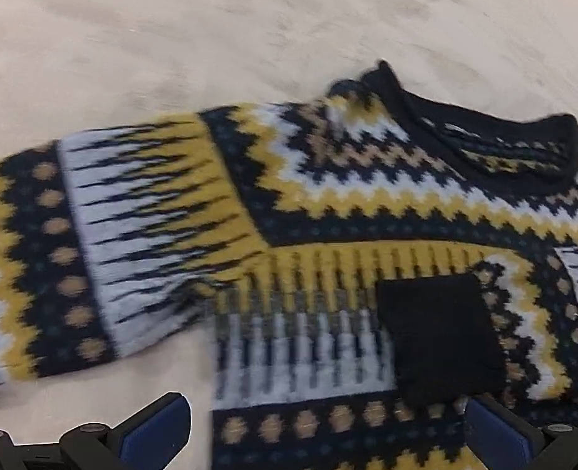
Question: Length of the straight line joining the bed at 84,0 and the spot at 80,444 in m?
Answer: About 0.363 m.

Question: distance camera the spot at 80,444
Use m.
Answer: About 0.085 m.

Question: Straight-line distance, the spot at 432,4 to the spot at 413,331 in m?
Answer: About 0.359 m.

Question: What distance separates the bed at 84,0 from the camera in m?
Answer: About 0.325 m.

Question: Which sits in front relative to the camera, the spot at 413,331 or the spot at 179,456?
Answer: The spot at 179,456.

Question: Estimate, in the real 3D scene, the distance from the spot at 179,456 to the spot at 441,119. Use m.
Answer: About 0.287 m.

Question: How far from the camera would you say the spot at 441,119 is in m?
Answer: About 0.330 m.

